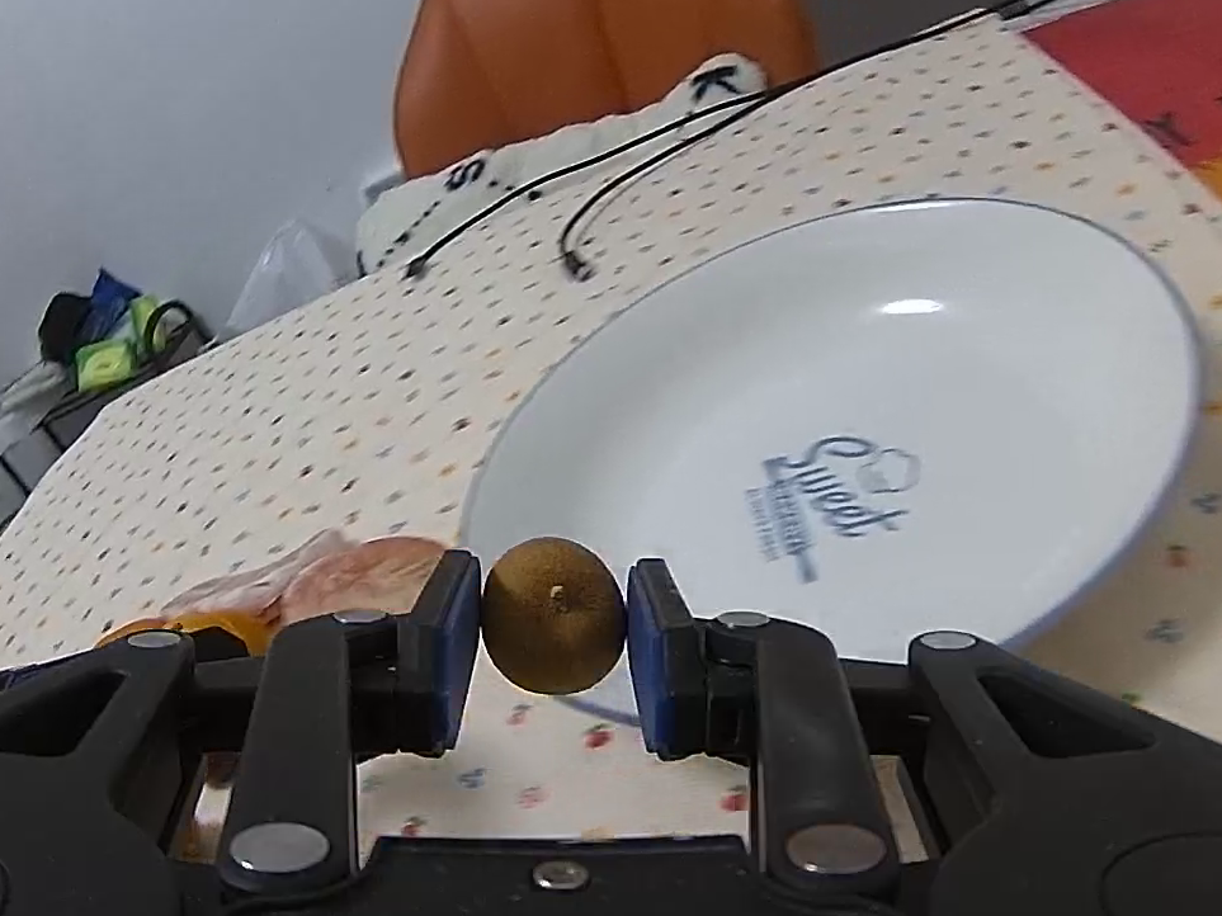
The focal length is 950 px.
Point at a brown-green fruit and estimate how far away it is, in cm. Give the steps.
Position in the image: (555, 614)
Opposite edges: (553, 537), (553, 697)
Size in pixels = 697 - 537 = 160 px
True size ≈ 2.2 cm
Distance from the camera = focal length * true size / size in pixels = 950 * 2.2 / 160 = 13.1 cm
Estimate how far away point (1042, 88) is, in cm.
41.8
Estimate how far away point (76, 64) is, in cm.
176.4
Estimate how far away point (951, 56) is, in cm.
50.1
